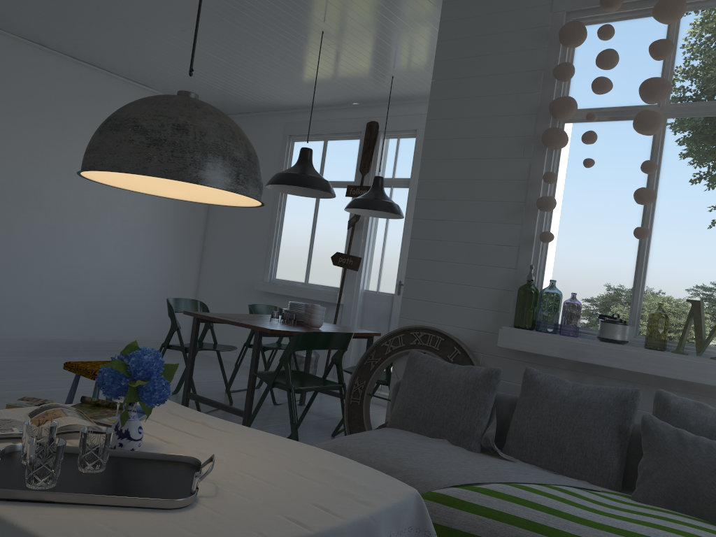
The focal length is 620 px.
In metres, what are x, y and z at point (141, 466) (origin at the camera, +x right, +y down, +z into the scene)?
(-0.66, 0.57, 1.90)

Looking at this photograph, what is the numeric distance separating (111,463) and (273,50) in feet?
18.0

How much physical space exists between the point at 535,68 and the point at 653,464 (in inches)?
102

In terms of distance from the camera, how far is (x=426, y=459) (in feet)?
10.3

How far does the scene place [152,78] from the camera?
26.7 feet

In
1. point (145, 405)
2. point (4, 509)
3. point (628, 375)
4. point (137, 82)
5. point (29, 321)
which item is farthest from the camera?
point (137, 82)

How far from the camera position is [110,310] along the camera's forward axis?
27.8ft

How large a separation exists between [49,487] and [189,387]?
3.82m

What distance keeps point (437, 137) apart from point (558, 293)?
5994 millimetres

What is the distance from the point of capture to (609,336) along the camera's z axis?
141 inches

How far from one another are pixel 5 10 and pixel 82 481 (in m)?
6.46

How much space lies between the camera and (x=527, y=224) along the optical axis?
407 cm

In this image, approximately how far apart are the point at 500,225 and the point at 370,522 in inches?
109

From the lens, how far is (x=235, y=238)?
919cm

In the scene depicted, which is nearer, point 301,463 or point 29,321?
point 301,463

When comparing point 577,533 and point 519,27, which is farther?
point 519,27

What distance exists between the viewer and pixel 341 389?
4.91 metres

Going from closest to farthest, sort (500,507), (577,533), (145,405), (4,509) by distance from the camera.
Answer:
(4,509), (145,405), (577,533), (500,507)

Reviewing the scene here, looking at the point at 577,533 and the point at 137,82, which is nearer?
the point at 577,533

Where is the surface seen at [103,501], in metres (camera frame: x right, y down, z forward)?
(-0.65, 0.56, 1.58)

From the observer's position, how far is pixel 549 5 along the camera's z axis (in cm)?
412

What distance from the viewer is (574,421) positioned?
3249 millimetres

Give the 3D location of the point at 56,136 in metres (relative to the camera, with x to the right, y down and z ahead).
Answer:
(-3.72, -1.77, 7.67)
